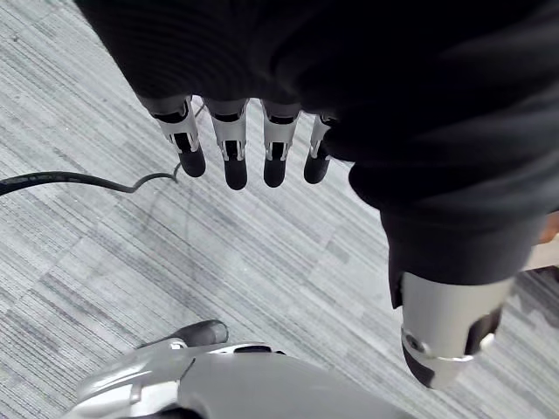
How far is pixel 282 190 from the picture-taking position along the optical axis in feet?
2.117

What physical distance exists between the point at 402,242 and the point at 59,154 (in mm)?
686

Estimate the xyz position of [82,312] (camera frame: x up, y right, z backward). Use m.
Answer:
(-0.174, -0.375, -0.488)

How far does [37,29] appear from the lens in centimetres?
58.4

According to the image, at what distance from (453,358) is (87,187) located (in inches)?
25.58

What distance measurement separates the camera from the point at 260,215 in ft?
2.024

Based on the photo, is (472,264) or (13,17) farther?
(13,17)

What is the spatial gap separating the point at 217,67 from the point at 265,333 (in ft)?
1.837

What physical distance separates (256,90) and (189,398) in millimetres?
299

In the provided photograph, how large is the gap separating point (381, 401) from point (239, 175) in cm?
19.1

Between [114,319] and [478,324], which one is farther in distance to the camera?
[114,319]

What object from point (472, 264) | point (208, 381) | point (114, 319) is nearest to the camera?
point (472, 264)

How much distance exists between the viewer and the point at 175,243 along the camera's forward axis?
1.826ft

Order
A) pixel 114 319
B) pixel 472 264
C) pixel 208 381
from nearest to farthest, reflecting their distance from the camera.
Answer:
pixel 472 264 → pixel 208 381 → pixel 114 319

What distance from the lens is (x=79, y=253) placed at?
51.0 cm

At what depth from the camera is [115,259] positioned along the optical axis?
522 mm

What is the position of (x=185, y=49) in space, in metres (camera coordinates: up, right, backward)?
(0.044, -0.026, -0.070)

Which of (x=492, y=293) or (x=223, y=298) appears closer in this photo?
(x=492, y=293)

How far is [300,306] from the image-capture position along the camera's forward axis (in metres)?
0.586

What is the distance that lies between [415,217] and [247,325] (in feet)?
1.796

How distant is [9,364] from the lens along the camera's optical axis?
1.449 feet

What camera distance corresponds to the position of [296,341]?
0.565 m

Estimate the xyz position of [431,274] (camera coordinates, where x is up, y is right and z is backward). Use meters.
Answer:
(-0.016, 0.040, -0.073)
